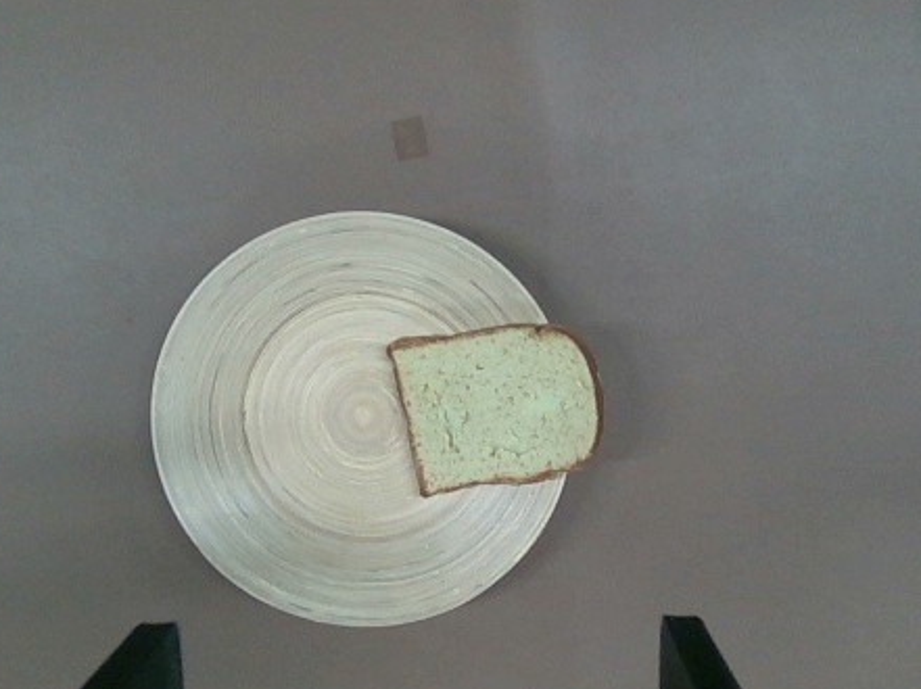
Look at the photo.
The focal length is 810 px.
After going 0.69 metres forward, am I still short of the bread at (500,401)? No
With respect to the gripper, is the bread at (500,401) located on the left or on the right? Right
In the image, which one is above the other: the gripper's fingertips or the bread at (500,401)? The bread at (500,401)
